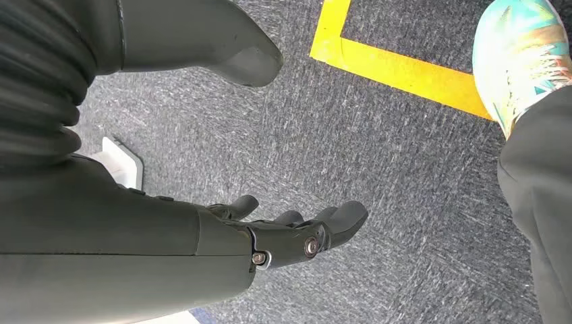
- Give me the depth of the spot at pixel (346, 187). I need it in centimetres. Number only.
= 64.9
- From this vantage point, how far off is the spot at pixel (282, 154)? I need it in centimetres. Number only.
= 73.1
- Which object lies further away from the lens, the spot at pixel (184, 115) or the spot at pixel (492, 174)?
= spot at pixel (184, 115)
